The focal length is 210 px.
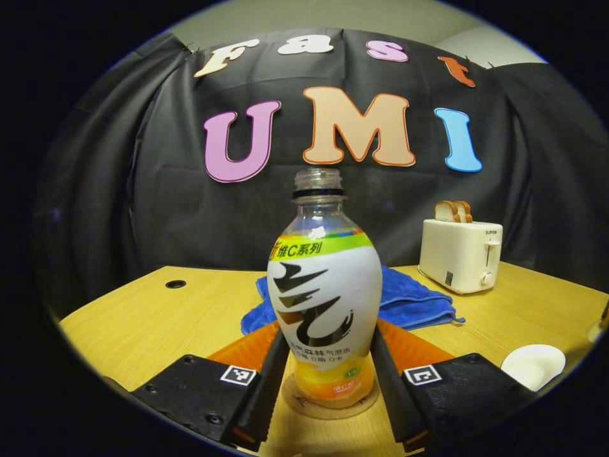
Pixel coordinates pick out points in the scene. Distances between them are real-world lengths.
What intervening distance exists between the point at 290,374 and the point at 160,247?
2.157 feet

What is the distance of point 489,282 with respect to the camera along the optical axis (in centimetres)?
25.2

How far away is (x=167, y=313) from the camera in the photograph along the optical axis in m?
0.256

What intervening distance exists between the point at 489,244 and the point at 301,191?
1.196 ft

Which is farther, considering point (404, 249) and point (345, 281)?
point (404, 249)

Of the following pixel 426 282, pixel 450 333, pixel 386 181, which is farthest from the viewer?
pixel 386 181

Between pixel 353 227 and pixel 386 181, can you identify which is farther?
pixel 386 181

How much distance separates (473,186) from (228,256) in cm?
84.6

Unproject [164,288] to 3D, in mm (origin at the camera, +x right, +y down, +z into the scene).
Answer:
(-322, 147, 360)

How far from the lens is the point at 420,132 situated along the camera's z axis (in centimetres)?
49.9

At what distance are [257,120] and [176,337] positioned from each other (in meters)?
0.646

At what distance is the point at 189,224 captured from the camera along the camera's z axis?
57.8 cm

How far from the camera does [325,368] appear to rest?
9.0 centimetres

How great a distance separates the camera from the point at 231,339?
0.213 metres

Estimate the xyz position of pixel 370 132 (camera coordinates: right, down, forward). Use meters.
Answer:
(0.180, -0.319, 0.505)

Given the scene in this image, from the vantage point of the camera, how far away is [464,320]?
18.7 cm

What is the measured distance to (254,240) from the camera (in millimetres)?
582

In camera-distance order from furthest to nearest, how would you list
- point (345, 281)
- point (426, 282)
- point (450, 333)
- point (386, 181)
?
point (386, 181)
point (426, 282)
point (450, 333)
point (345, 281)

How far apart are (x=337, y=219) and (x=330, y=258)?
2.3cm

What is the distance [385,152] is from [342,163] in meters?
0.133

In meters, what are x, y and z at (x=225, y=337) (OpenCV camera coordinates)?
(-0.109, 0.158, 0.216)

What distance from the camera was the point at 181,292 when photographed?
0.350m
